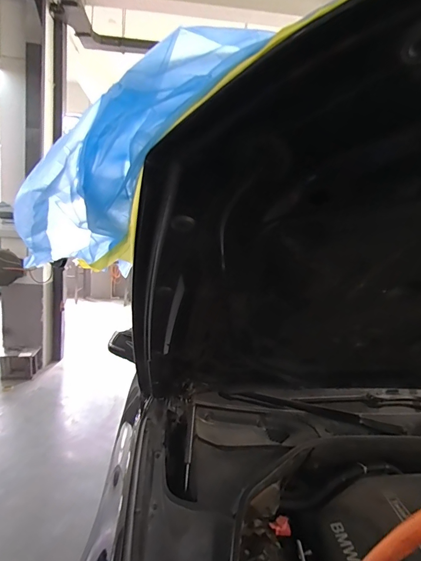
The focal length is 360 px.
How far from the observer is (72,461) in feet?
6.891

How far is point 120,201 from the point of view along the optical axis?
332 mm

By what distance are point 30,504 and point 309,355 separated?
5.681 feet

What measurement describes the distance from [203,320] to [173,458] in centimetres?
63.1

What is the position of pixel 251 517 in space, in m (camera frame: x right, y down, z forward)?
(0.102, 0.594, 0.893)

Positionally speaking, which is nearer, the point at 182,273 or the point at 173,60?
the point at 173,60

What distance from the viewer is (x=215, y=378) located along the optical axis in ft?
3.327

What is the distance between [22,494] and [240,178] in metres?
2.189

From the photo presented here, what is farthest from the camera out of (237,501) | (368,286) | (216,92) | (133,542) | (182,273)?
(237,501)

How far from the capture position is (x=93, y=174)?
28.9 cm

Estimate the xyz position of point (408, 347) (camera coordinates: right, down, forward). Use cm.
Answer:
(45.4, 15.5, 81.9)

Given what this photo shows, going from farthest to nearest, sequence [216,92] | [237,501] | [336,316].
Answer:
[237,501] → [336,316] → [216,92]

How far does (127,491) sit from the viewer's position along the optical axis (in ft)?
2.966

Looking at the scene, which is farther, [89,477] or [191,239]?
[89,477]

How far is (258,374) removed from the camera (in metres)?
1.003

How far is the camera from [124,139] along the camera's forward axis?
0.900 ft

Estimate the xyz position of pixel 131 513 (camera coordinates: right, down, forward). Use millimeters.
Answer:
(-185, 546, 836)

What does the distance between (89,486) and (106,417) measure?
2.549ft

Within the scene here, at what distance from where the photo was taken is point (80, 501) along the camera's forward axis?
69.16 inches

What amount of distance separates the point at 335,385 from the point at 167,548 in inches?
24.71

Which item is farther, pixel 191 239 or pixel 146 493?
pixel 146 493

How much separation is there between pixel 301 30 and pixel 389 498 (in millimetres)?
1102

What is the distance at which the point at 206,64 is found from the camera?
24.9 centimetres
